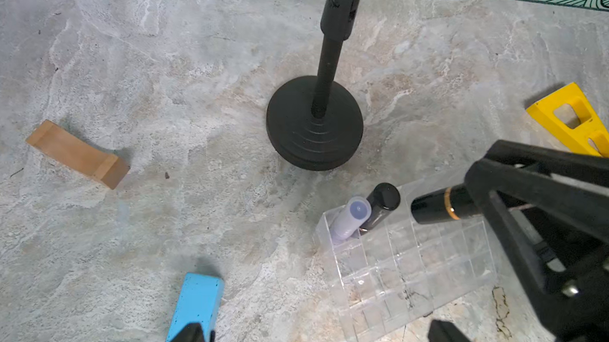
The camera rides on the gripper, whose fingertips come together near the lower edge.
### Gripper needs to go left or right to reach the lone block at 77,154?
left

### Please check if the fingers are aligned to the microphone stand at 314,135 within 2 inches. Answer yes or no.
Yes

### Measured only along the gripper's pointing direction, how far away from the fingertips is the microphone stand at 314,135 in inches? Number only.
9.2

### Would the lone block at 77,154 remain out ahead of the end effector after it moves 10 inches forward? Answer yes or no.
No

